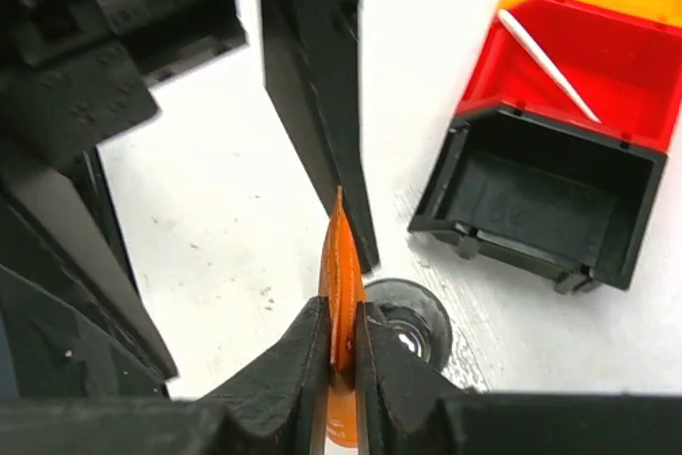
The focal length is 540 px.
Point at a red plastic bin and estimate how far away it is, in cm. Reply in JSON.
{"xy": [627, 64], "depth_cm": 50.2}
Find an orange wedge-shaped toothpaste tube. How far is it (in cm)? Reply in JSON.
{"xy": [341, 285], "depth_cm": 13.1}
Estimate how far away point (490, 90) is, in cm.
50.8
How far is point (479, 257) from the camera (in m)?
0.496
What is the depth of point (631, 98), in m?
0.518
